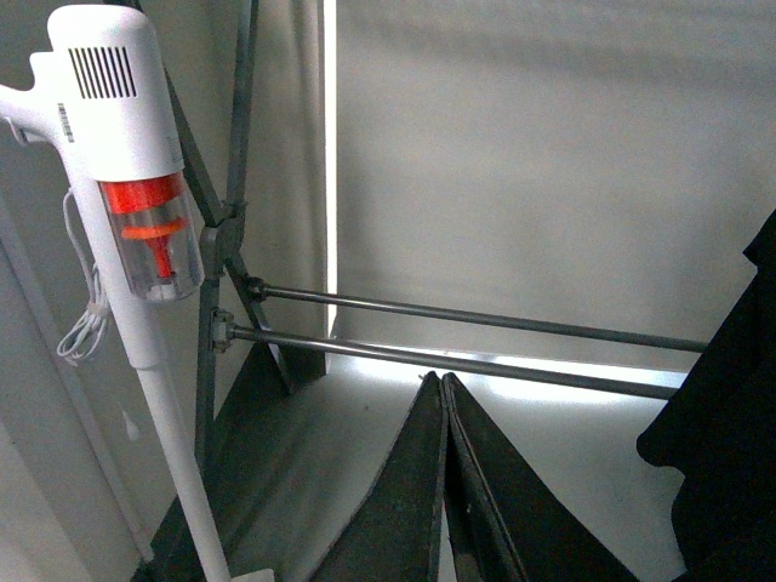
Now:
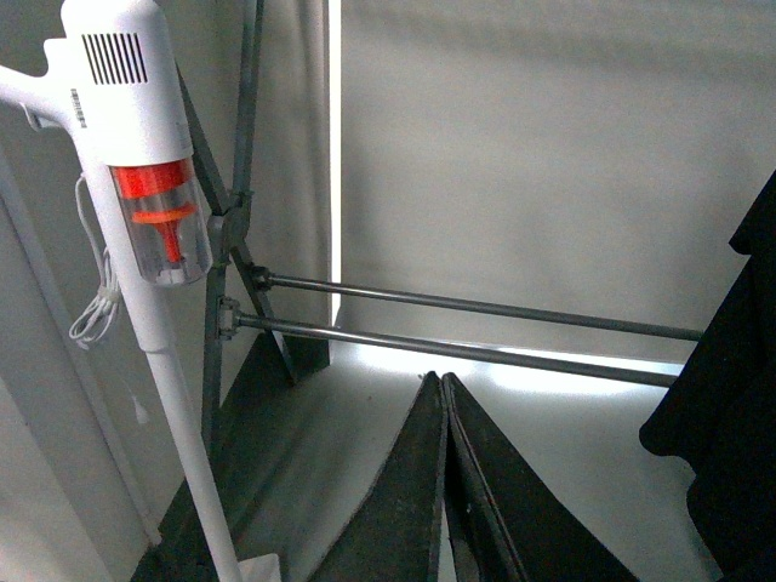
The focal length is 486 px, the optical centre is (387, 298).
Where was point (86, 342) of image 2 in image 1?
[75, 359]
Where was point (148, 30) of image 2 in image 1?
[137, 44]
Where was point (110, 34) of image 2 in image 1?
[98, 48]
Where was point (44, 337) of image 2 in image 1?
[31, 354]
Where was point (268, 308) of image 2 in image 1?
[263, 320]
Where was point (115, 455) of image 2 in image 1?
[106, 471]
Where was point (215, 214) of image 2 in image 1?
[208, 225]
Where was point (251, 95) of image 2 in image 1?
[245, 105]
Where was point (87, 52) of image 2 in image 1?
[74, 66]
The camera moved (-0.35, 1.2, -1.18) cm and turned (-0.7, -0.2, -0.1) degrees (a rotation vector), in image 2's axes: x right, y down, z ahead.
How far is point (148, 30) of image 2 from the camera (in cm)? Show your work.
Same point in image 1: (137, 44)
Lens distortion: small
With the camera's turn undone = (137, 44) rotated by (0.7, 0.2, 0.1) degrees = (138, 36)
Disparity in x = 138 − 148 = -10 px
Pixels from centre = 138 − 387 = -249 px
Depth = (focal length × move right − pixels from centre × move ahead) ÷ disparity = (486 × (-0.35) − (-249) × (-1.18)) ÷ (-10) = (-170.1 − 293.82) ÷ (-10) = -463.92 ÷ (-10) = 46.4 cm
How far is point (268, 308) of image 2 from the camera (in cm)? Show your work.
Same point in image 1: (263, 320)
Lens distortion: small
With the camera's turn undone = (263, 320) rotated by (0.7, 0.2, 0.1) degrees = (265, 314)
Disparity in y = 314 − 308 = 6 px, too small to triangulate
Depth ≈ 114.0 cm
